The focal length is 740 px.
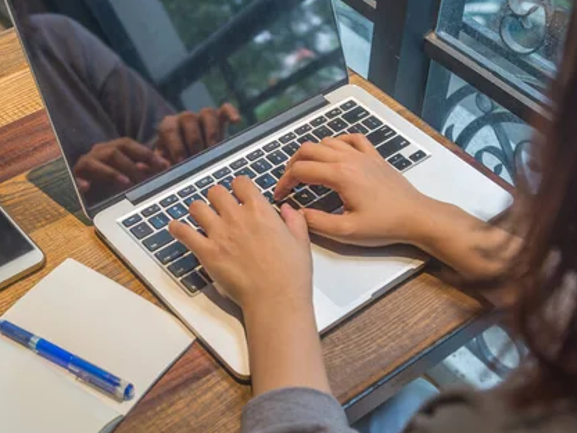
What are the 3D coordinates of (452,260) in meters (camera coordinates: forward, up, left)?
(0.74, -0.04, -0.16)

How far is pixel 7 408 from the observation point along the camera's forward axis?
2.02 feet

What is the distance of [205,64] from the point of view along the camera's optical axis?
0.82 meters

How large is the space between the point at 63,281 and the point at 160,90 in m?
0.23

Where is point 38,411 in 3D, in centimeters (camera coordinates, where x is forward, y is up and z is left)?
(62, -17, 21)

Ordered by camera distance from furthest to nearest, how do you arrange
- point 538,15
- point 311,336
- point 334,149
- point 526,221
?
point 538,15, point 334,149, point 311,336, point 526,221

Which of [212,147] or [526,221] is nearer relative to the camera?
[526,221]

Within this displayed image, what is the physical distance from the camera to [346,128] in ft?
2.90

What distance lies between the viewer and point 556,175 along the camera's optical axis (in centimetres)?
45

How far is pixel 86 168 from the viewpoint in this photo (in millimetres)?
755

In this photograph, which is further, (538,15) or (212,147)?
(538,15)

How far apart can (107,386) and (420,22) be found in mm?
776

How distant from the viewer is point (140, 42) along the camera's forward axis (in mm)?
770

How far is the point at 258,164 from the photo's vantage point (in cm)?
83

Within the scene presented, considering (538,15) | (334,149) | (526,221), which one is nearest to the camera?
(526,221)

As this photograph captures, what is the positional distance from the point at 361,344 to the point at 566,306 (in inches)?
9.9

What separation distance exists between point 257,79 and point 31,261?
1.06 ft

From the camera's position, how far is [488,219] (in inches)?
31.4

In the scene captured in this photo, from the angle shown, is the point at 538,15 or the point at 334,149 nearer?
the point at 334,149

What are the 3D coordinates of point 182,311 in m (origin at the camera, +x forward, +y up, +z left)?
(0.70, -0.09, 0.10)

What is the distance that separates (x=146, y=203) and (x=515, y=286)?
1.33 ft

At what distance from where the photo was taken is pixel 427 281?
76 centimetres

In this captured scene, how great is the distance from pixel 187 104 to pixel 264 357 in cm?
31
